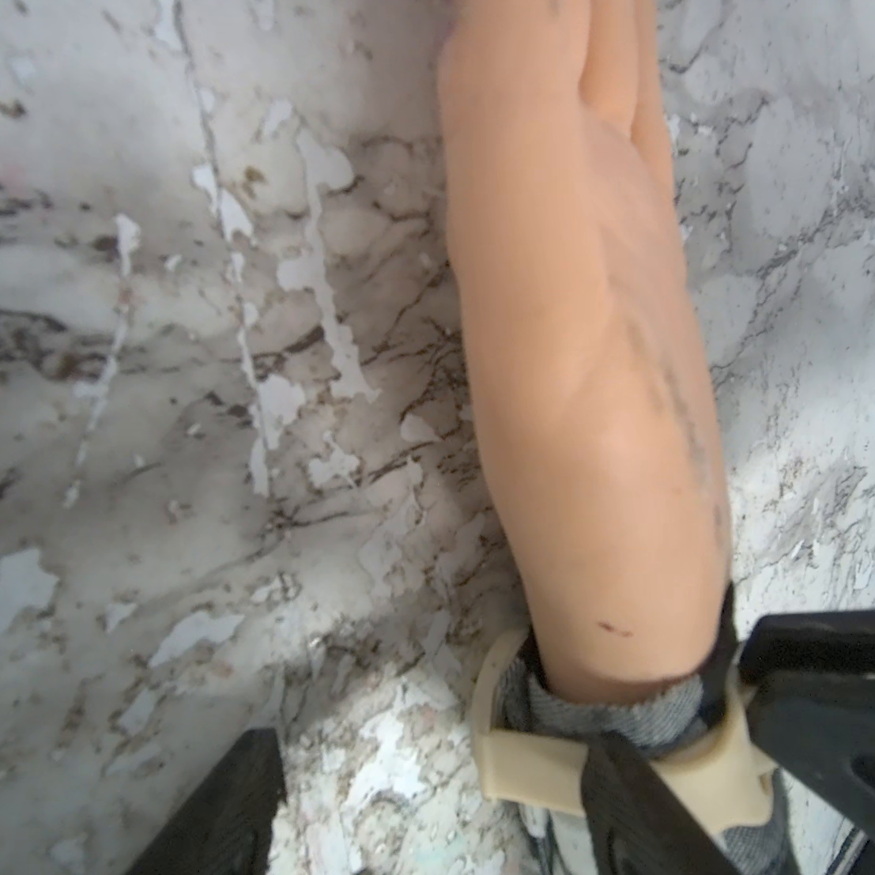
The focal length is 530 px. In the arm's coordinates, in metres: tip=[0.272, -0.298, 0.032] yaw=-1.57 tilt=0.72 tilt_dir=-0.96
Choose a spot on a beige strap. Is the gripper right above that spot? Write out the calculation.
Beige strap: pixel (533, 763)
Going straight down, the gripper lands at: (370, 700)
Error right in the picture ~ 0.022 m
Error up in the picture ~ -0.007 m
Picture right, in the arm's axes = (cos(yaw), sin(yaw)) = (cos(-1.57), sin(-1.57)) = (0.001, -1.000)
Picture up, in the arm's axes = (-sin(yaw), cos(yaw)) = (1.000, 0.001)
Move = error right * picture right + error up * picture up = 0.022 * (0.001, -1.000) + (-0.007) * (1.000, 0.001) = (-0.007, -0.022) m
New position = tip + move = (0.272, -0.298) + (-0.007, -0.022) = (0.265, -0.320) m
Distance to move = sqrt((-0.007)**2 + (-0.022)**2) = 0.023 m
Lined up (within 0.02 m)? 0.023 >= 0.02, so no
